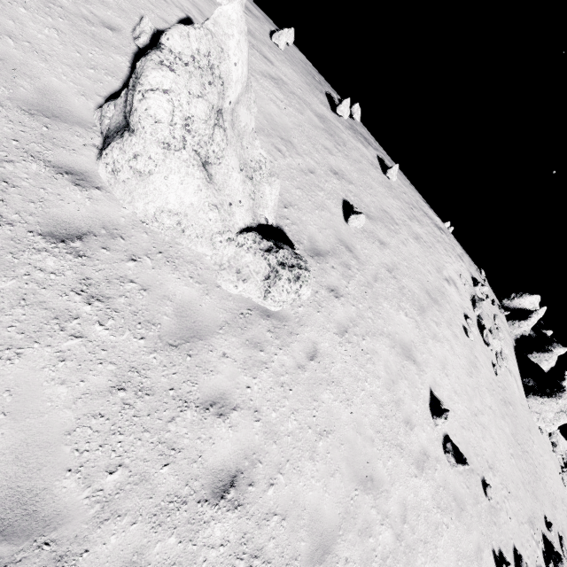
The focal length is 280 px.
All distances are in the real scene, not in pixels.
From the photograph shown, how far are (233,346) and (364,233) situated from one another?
23.0ft

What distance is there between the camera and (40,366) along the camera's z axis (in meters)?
3.19

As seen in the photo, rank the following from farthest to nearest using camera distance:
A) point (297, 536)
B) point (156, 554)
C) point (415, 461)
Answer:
point (415, 461) → point (297, 536) → point (156, 554)

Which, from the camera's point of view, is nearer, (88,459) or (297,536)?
(88,459)

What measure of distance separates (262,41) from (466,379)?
52.7 feet

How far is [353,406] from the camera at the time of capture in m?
6.44

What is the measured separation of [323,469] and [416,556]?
3.37 metres

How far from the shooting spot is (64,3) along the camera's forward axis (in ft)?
18.2

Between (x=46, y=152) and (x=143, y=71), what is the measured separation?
188cm

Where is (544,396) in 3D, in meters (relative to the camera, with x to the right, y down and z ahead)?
(17.16, 7.43, 18.64)

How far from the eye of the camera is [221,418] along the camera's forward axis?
4.34 meters

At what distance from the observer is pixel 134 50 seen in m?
6.26

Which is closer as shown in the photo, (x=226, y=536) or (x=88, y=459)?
(x=88, y=459)

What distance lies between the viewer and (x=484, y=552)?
805cm

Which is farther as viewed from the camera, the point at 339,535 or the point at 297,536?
the point at 339,535

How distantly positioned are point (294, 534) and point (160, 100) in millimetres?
6753

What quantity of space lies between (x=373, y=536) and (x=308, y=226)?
7056 millimetres

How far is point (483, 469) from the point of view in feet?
32.6

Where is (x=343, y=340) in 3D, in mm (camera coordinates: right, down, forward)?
(1497, 1431, 7098)

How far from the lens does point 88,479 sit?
10.1ft

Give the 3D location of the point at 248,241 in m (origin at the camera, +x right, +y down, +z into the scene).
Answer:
(-0.68, -0.82, 5.51)

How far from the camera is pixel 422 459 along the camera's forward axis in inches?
297

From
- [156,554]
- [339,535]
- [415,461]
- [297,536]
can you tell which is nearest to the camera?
[156,554]
